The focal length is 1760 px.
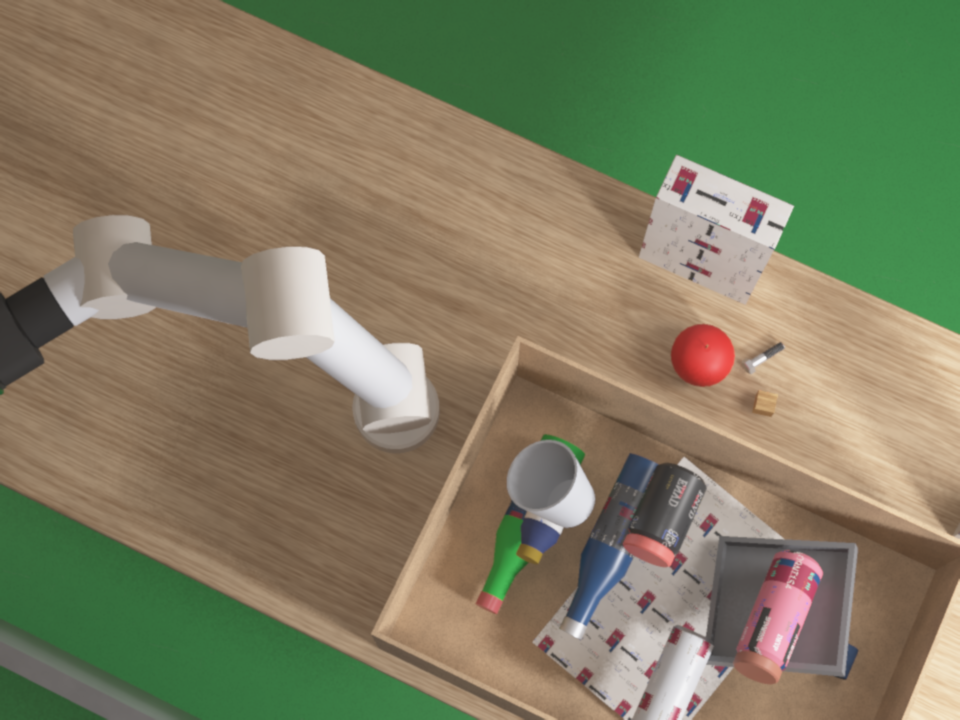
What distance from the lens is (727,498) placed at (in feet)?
7.195

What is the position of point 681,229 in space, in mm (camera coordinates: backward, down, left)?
(-2186, -162, -250)

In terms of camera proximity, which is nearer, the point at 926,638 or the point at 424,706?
the point at 926,638

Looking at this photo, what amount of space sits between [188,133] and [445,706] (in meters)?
1.215

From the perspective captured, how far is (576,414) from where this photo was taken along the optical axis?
90.26 inches

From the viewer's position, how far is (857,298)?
2337 mm

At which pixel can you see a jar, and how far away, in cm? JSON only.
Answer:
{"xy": [664, 514], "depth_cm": 207.4}

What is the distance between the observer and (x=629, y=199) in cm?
237.2

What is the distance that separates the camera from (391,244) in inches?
92.70

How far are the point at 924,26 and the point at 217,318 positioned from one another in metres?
2.083

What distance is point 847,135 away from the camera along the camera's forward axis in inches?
133.64

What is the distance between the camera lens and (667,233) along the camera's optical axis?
222.0 cm

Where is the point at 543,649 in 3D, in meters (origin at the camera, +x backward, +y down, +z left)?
(-2.180, 0.358, -0.078)

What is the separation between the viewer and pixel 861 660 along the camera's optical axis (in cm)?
221.2

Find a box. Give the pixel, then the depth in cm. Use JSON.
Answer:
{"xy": [713, 229], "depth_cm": 213.8}

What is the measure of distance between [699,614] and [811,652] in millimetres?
157

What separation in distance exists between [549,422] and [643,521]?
0.259m

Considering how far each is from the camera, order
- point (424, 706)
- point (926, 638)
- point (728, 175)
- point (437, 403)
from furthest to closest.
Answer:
point (728, 175), point (424, 706), point (437, 403), point (926, 638)

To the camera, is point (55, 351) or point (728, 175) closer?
point (55, 351)
